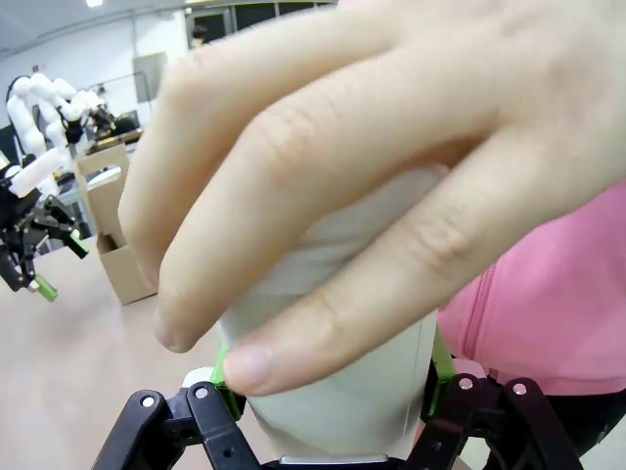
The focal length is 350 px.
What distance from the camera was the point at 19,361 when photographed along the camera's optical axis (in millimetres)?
384

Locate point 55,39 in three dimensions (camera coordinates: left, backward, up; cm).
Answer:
(425.1, -406.3, 334.1)

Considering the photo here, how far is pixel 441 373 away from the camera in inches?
4.10

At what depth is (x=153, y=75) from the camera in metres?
5.271

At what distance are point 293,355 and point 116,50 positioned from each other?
656.4 cm

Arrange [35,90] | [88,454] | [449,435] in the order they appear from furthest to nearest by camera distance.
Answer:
[35,90] → [88,454] → [449,435]

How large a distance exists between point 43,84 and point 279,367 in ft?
7.474

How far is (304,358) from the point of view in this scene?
2.61 inches

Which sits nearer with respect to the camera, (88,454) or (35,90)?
(88,454)

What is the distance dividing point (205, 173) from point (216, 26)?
269.22 inches

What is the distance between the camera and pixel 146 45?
196.31 inches

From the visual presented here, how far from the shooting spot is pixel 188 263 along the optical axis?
66 mm

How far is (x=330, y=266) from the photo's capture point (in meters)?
0.077

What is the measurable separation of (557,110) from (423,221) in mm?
36

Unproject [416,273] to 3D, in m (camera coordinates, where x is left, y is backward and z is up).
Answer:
(-0.018, -0.060, -0.005)

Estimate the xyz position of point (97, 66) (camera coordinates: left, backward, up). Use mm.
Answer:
(3588, -4669, 2931)

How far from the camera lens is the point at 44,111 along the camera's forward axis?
1.990m

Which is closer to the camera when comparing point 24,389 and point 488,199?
point 488,199

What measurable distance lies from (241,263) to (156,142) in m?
0.032

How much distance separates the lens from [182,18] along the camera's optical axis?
16.683 ft

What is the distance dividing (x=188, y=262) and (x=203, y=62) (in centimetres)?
4.0

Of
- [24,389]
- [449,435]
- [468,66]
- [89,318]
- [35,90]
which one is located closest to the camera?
[468,66]

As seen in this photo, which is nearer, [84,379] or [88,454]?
[88,454]
